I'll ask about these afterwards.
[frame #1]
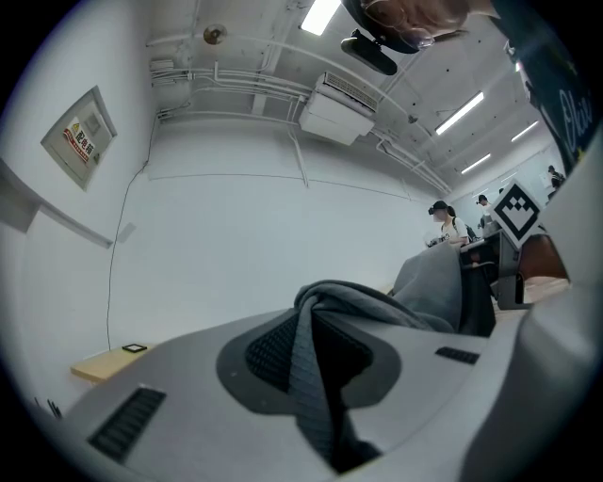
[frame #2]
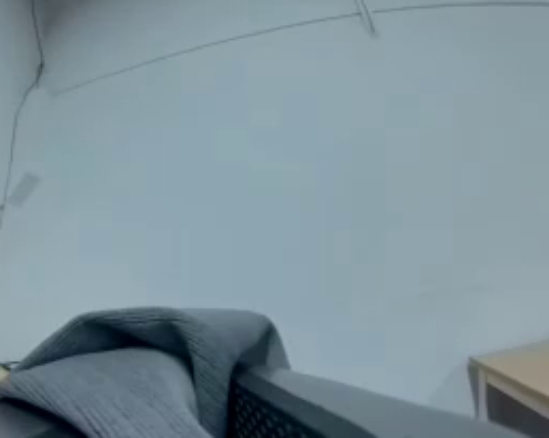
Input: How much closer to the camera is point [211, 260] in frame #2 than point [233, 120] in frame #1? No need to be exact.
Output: 0.2m
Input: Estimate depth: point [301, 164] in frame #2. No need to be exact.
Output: approximately 1.2m
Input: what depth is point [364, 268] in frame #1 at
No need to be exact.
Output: approximately 1.5m
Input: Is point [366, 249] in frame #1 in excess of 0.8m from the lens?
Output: yes
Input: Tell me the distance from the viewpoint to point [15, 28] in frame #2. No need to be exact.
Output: approximately 1.3m
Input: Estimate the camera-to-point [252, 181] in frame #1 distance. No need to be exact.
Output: approximately 1.3m
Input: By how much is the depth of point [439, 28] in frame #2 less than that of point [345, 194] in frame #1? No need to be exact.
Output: 0.5m
